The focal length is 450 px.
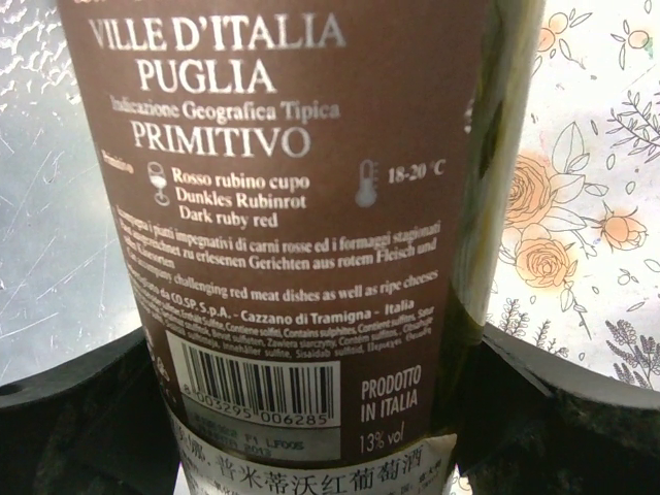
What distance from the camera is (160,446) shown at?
4.00 inches

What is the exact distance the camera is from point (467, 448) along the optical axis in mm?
108

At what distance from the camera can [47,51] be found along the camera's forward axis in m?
0.368

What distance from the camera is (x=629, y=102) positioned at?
0.217 meters

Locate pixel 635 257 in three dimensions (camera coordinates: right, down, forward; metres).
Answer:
(0.151, 0.005, 0.222)

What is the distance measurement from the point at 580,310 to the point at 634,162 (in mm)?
78

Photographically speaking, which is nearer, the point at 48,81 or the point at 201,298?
the point at 201,298

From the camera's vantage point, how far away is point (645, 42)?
21.3cm

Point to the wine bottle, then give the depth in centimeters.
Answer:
(292, 206), 5.4 centimeters

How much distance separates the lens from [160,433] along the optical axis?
101 mm

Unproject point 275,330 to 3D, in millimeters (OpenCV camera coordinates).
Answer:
(-8, 11, 62)

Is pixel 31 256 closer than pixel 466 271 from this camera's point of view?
No

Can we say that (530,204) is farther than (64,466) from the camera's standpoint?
Yes

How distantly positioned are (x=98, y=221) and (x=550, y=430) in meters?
0.372

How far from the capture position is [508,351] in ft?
0.313

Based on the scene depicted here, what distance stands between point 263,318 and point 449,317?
3.0 centimetres

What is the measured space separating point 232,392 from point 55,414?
1.00 inches

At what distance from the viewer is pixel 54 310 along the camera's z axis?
39.6 cm
